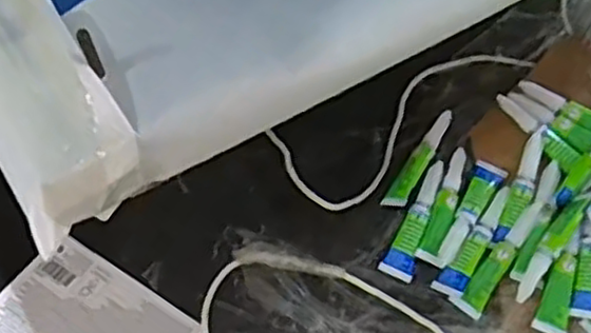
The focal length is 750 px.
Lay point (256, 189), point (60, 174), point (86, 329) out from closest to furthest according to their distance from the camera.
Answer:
point (60, 174) < point (86, 329) < point (256, 189)

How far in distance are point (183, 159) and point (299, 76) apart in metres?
0.071

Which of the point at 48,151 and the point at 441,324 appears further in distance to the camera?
the point at 441,324

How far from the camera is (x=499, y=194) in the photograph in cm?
49.2

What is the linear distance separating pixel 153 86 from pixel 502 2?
0.190 m

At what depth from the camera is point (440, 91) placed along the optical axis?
535 mm

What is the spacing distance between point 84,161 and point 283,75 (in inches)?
4.08

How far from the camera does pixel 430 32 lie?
0.392 m

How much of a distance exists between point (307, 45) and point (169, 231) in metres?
0.182

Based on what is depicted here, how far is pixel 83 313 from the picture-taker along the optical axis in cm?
45.5

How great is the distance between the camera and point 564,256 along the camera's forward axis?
0.470 m

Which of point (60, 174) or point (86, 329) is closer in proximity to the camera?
point (60, 174)

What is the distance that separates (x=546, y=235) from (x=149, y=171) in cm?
25.3

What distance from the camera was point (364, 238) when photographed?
0.493 meters

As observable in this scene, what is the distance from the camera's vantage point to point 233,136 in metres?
0.377

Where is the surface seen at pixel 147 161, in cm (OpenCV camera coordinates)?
(-7.1, -0.2, 35.4)

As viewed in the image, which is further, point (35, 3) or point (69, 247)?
point (69, 247)

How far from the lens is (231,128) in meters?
0.369

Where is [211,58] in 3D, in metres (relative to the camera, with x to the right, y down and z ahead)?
(-0.040, -0.052, 0.356)

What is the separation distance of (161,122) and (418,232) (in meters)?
0.203

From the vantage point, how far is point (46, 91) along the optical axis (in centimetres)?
34.9

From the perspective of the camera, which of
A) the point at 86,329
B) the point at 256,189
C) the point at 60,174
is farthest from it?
the point at 256,189

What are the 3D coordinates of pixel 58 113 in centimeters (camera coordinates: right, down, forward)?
(-11.1, -2.5, 34.6)
